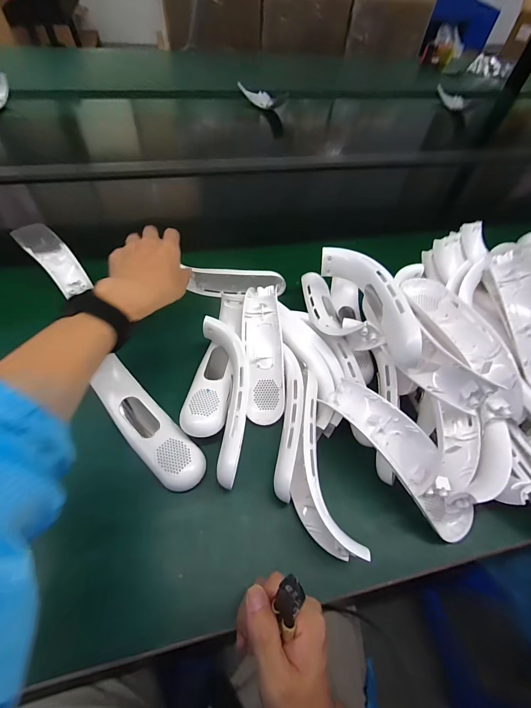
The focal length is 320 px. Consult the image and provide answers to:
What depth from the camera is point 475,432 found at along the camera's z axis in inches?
12.90

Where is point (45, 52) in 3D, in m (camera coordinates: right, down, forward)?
(-0.929, -1.275, 1.368)

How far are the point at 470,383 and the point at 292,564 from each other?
0.250 meters

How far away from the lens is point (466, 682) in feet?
2.636

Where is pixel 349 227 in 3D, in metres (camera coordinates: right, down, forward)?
(0.306, -0.457, 1.175)

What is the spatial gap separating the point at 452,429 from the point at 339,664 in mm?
383

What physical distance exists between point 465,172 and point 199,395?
61.05 inches

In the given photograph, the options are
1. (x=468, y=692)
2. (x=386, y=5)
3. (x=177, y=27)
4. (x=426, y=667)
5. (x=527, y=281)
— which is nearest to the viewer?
(x=527, y=281)

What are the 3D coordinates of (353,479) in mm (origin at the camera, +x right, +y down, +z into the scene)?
(102, 144, 374)

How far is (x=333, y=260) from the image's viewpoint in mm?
435

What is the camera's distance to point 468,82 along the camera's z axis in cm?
126.4

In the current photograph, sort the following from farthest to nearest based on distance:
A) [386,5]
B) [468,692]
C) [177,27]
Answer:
1. [386,5]
2. [177,27]
3. [468,692]

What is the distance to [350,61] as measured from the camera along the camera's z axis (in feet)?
4.801

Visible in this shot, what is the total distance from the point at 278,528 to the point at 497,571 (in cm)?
57.7

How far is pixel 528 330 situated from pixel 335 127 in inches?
70.94

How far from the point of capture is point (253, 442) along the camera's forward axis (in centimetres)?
38.4

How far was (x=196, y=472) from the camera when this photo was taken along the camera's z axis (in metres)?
0.346

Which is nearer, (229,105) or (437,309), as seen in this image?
(437,309)

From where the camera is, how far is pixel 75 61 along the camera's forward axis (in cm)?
143.7

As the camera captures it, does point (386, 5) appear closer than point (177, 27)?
No

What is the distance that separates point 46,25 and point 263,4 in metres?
0.822

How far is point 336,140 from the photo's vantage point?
181.7cm

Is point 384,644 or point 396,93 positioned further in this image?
point 396,93
